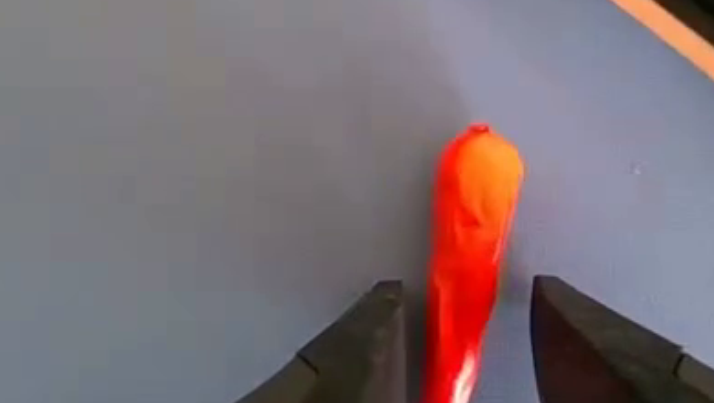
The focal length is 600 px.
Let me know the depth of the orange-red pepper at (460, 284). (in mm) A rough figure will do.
102 millimeters
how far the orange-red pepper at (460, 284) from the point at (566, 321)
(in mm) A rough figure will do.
23 millimeters
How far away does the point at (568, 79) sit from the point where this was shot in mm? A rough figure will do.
116 millimeters
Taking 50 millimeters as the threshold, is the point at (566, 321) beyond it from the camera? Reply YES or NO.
YES
